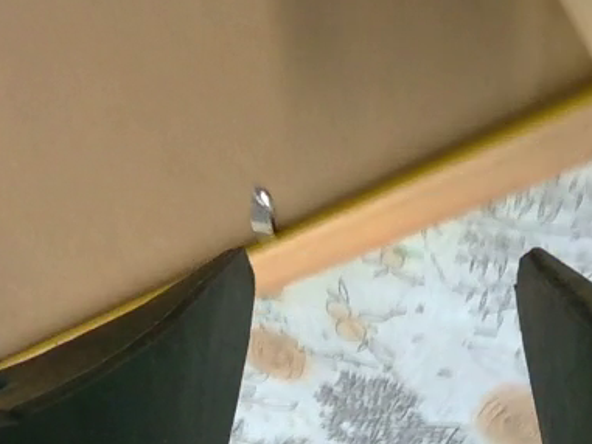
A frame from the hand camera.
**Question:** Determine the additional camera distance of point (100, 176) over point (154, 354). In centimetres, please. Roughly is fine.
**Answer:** 17

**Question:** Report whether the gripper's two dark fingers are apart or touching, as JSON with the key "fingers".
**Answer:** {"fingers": "apart"}

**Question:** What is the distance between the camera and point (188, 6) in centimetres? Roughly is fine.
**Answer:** 21

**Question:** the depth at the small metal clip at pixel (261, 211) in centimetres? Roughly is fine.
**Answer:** 24

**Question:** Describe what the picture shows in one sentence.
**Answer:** Two dark gripper fingers are seen over a brown panel with a pale wooden edge and a small shiny metal piece, next to a white surface with a grey and orange-brown plant-like pattern.

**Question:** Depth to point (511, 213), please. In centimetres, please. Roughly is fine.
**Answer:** 20

